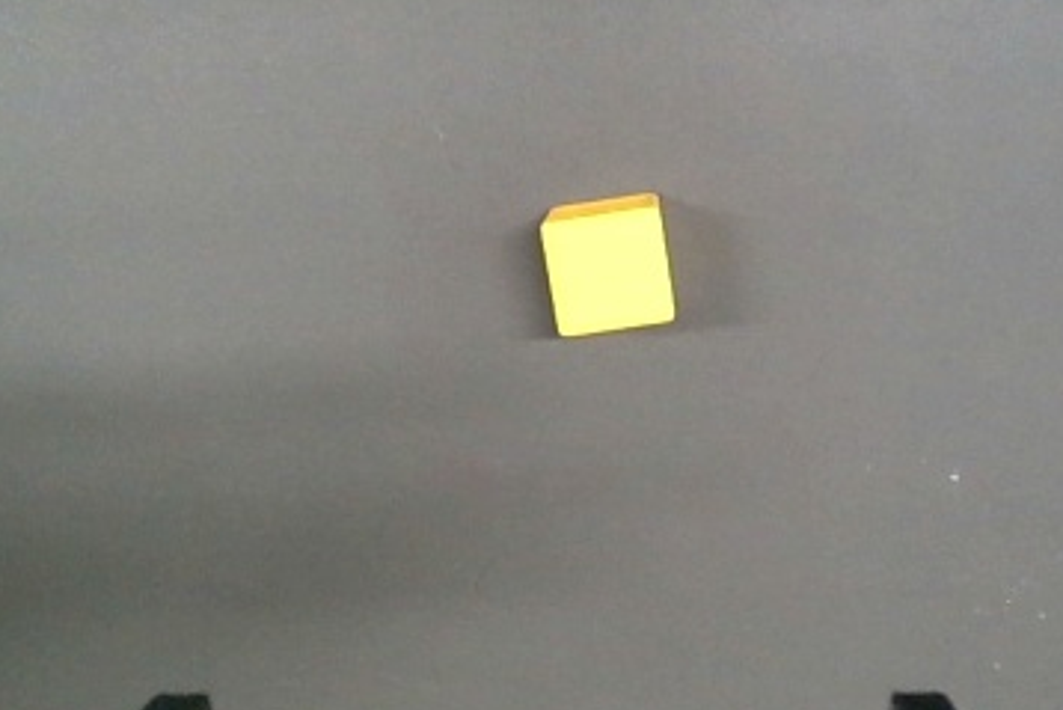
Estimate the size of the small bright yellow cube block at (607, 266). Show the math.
Actual size ≈ 5.6 cm
Opposite edges: (598, 200), (617, 329)
Size in pixels = sqrt((617 - 598)^2 + (329 - 200)^2) = 130 px
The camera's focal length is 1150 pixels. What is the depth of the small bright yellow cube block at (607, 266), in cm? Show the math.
Distance from the camera = focal length * actual size / size in pixels = 1150 * 5.6 / 130 = 49.5 cm
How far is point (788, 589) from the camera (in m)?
0.569
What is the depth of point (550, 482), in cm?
56.0
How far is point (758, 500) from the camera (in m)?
0.560
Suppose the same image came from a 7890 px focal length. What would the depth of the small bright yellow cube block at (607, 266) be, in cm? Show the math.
Distance from the camera = focal length * actual size / size in pixels = 7890 * 5.6 / 130 = 339.9 cm
